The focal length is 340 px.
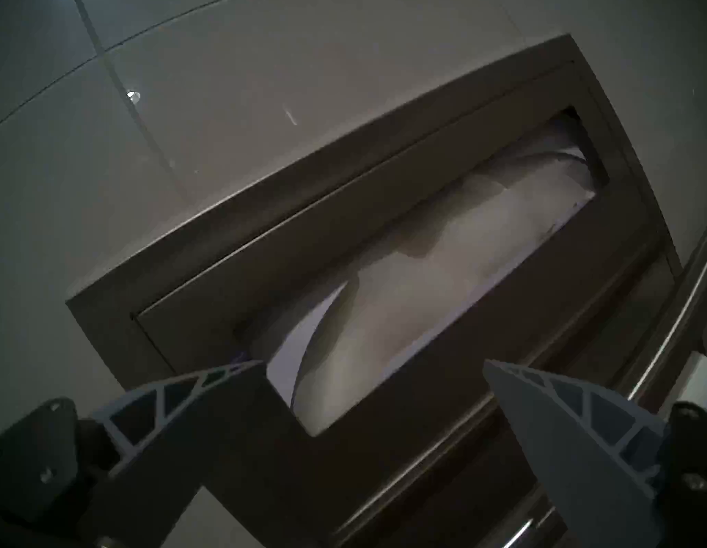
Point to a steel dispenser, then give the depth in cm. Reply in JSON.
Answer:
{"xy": [200, 265], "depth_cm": 17.3}

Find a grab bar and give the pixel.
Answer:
(704, 256)

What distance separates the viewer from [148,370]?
0.163m

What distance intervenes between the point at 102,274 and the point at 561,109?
0.344m

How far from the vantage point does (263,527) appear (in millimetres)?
173

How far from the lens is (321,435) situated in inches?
7.32

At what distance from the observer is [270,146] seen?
7.54 inches

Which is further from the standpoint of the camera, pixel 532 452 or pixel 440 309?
pixel 440 309

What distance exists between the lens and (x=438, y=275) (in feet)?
0.717

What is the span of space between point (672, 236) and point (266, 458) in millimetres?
435

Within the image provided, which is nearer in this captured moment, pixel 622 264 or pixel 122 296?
pixel 122 296

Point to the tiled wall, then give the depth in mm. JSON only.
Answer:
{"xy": [265, 51], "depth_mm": 194}

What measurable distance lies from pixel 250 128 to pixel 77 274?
12.3 centimetres

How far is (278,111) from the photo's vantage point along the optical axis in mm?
194

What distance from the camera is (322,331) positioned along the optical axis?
0.196 metres

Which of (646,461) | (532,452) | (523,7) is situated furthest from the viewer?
(523,7)

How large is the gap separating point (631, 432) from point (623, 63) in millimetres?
436

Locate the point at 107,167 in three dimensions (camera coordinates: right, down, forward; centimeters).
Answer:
(-13.3, -5.7, 16.7)

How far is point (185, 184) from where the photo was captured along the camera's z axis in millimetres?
178

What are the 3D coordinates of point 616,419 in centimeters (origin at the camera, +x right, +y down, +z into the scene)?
(5.9, 3.3, 6.4)
